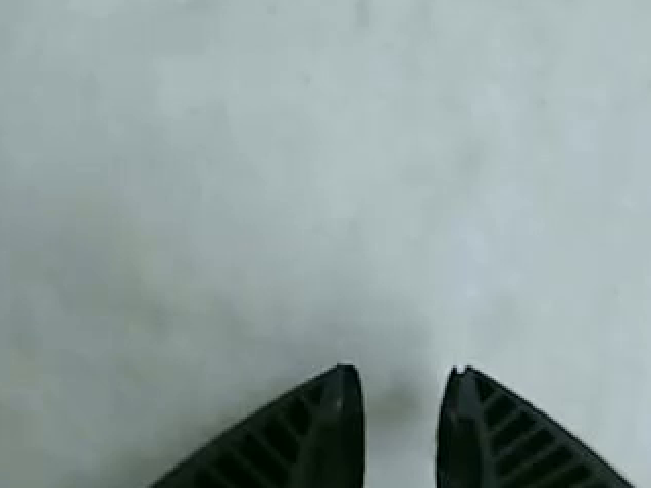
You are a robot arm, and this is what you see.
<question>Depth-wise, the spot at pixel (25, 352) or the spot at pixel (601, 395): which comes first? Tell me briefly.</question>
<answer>Pretty sure it's the spot at pixel (25, 352).</answer>
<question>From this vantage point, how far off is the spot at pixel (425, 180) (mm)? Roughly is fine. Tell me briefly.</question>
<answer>The camera is 142 mm from the spot at pixel (425, 180).</answer>
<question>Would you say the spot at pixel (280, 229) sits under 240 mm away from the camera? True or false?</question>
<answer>true</answer>
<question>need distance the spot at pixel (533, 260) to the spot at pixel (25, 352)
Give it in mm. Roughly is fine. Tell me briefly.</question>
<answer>Roughly 77 mm in a straight line.</answer>
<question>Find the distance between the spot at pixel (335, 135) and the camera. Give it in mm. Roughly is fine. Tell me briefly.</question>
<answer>The spot at pixel (335, 135) sits about 138 mm away.</answer>
